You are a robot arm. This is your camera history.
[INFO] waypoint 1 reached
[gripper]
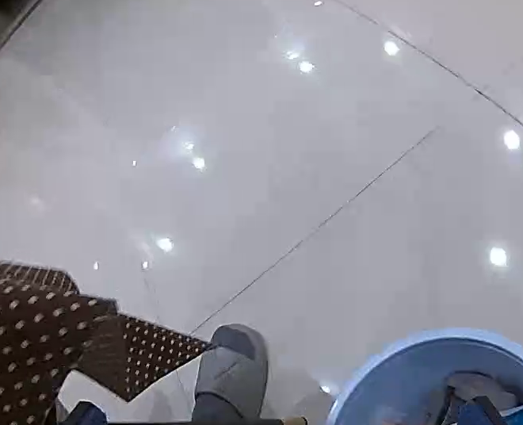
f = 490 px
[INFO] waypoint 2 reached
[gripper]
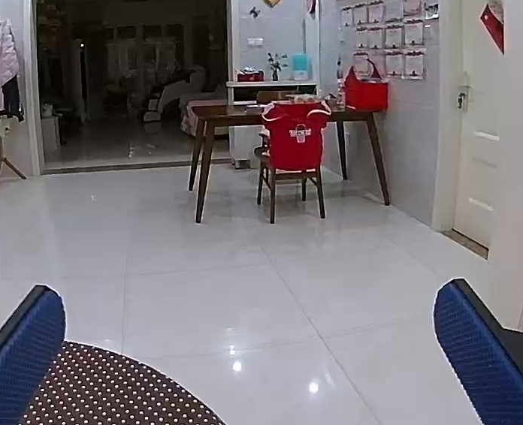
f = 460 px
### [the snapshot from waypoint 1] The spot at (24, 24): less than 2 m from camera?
No.

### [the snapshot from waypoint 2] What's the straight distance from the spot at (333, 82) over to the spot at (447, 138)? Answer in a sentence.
From the spot at (333, 82) to the spot at (447, 138) it is 1.81 m.

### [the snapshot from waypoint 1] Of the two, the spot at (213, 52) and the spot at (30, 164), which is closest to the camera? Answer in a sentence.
The nearer to the camera, of the spot at (213, 52) and the spot at (30, 164), is the spot at (213, 52).

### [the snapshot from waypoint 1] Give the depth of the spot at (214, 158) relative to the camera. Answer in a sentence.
By my estimate, the spot at (214, 158) is 1.24 m from the camera.

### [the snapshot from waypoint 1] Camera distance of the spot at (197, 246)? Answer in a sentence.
The z-distance from the camera to the spot at (197, 246) is 1.13 m.

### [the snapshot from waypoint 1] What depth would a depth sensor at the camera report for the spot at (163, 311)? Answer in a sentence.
The camera's distance to the spot at (163, 311) comes out to 1.09 m.

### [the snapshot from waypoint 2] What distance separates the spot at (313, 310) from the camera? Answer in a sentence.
Seen from the camera, the spot at (313, 310) lies at a depth of 2.13 m.

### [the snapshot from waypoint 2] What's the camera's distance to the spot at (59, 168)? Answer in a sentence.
The camera sees the spot at (59, 168) at a depth of 4.73 m.

